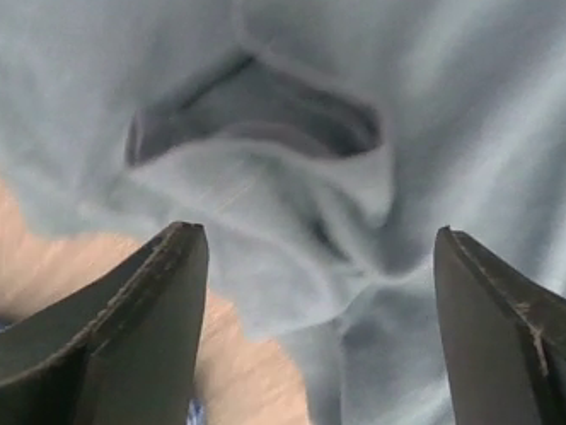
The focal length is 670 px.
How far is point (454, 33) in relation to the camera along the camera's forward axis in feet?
0.60

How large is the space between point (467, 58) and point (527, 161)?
0.129ft

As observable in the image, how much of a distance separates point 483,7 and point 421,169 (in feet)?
0.16

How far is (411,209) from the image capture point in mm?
199

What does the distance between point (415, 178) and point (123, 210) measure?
10.3cm

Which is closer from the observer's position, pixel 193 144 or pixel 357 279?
pixel 193 144

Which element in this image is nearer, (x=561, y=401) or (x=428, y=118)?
(x=561, y=401)

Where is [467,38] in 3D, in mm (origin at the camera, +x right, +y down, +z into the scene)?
(52, -49, 181)

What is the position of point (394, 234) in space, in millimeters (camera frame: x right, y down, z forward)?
(33, 6, 199)

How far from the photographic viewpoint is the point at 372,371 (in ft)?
0.79

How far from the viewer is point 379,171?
182 mm

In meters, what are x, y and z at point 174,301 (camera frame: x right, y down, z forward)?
(-0.019, 0.015, 0.121)

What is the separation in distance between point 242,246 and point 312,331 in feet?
0.22

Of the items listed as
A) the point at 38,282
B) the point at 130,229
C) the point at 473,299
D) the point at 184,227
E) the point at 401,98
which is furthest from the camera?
the point at 38,282

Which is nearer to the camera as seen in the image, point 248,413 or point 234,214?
point 234,214

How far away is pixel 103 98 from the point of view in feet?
0.72

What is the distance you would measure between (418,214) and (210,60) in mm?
78

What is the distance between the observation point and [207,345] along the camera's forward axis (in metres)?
0.30

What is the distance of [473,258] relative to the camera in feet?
0.38

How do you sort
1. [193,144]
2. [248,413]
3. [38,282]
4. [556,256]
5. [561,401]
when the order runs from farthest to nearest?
1. [248,413]
2. [38,282]
3. [556,256]
4. [193,144]
5. [561,401]

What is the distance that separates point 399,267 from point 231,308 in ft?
0.33

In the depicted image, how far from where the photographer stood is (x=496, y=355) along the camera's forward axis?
3.72 inches

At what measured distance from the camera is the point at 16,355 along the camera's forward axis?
3.12 inches
